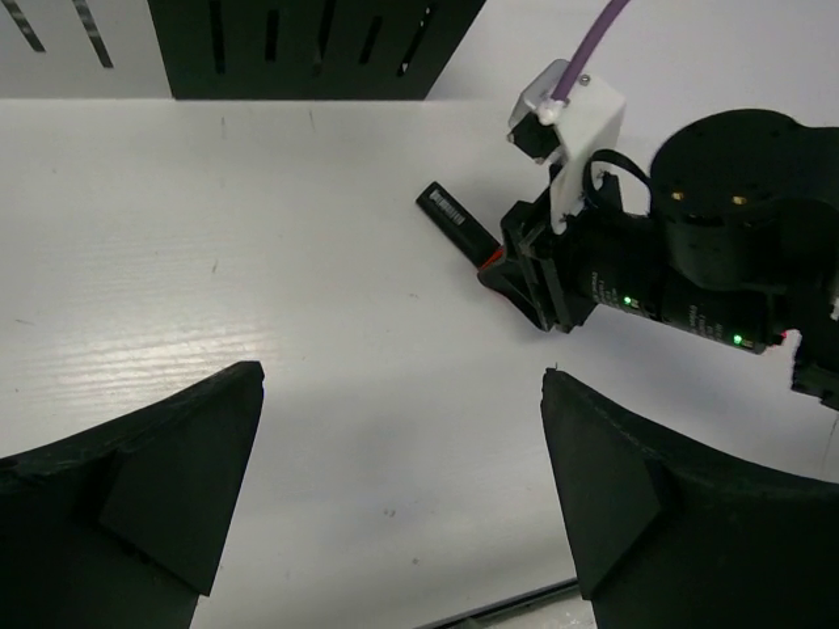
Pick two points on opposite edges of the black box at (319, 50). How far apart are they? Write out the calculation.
Real size: about 18.8 cm
Edge pixels: (160, 50), (454, 50)
Size in pixels = 454 - 160 = 294 px
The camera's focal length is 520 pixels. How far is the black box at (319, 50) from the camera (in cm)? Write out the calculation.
Depth = focal length * real size / size in pixels = 520 * 18.8 / 294 = 33.3 cm
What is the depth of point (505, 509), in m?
0.397
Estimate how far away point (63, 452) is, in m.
0.081
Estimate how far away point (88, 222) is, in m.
0.331
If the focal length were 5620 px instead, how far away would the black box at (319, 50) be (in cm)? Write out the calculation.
Depth = focal length * real size / size in pixels = 5620 * 18.8 / 294 = 359.4 cm
